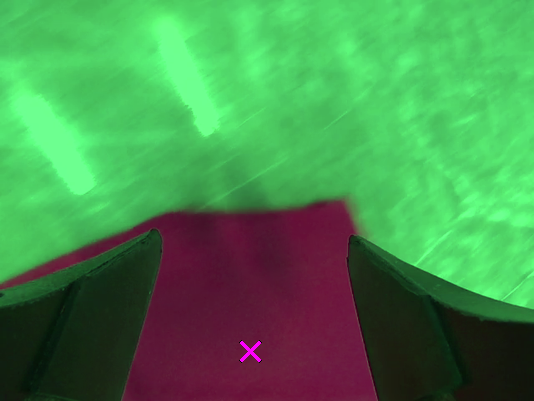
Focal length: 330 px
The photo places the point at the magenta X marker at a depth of 0.296m.
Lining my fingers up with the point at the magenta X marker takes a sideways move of 0.008m left.
